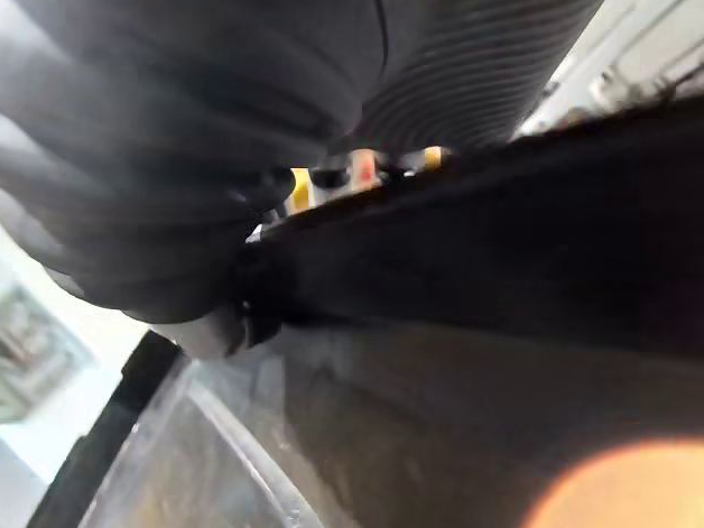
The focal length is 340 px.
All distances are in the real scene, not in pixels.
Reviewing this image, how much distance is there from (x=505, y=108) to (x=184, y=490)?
0.169 meters

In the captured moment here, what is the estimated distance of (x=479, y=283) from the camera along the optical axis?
8.2 centimetres

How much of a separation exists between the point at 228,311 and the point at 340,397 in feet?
0.120

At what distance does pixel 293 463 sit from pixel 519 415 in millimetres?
59

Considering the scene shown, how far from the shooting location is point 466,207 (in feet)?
0.186

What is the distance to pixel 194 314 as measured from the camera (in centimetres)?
7.7

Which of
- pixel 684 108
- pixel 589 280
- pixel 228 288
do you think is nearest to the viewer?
pixel 684 108

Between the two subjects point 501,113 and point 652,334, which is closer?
point 652,334

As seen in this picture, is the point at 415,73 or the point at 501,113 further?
the point at 501,113

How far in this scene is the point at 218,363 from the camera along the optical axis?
0.441 feet

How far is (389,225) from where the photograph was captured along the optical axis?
0.066 metres

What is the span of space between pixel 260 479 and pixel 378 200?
84 mm

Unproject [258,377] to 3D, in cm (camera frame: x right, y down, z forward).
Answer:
(-3.2, 3.8, 11.2)

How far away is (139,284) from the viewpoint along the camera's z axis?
64 mm

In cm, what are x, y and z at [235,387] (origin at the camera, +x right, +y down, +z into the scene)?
(-4.2, 4.5, 12.1)

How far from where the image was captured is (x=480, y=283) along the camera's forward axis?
82 millimetres

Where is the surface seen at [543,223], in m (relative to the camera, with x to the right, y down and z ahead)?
(0.029, -0.006, 0.053)

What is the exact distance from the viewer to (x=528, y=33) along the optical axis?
76mm

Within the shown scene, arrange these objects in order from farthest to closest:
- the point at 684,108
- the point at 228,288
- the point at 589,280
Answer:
the point at 228,288
the point at 589,280
the point at 684,108

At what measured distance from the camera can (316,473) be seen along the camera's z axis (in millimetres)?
82

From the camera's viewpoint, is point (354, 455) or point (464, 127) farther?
point (464, 127)

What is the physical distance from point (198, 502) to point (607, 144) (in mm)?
151

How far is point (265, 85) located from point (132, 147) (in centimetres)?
2.0
